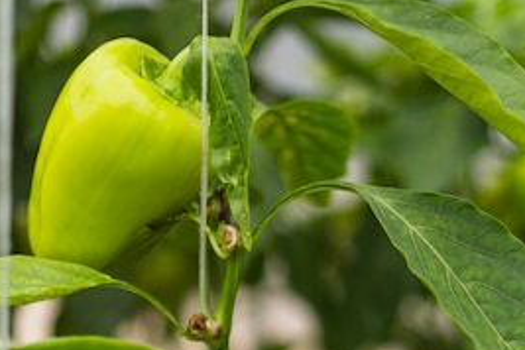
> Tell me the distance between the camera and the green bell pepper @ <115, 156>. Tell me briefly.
Around 0.822 meters.
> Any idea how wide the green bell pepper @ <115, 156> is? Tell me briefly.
Approximately 0.064 meters.
